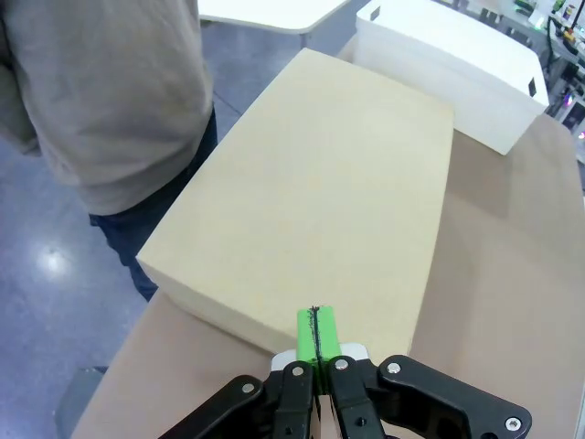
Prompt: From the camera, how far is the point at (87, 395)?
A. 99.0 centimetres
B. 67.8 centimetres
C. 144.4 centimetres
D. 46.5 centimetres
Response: B. 67.8 centimetres

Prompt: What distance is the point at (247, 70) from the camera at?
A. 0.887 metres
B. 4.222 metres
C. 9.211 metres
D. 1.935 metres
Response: D. 1.935 metres

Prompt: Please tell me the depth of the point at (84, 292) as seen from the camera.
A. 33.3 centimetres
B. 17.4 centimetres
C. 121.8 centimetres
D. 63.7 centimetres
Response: C. 121.8 centimetres

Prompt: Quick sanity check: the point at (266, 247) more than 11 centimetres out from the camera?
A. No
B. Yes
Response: B. Yes

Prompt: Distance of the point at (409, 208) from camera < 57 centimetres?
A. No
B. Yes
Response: B. Yes

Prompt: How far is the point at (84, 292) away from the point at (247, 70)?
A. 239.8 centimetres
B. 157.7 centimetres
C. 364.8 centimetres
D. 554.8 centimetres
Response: B. 157.7 centimetres

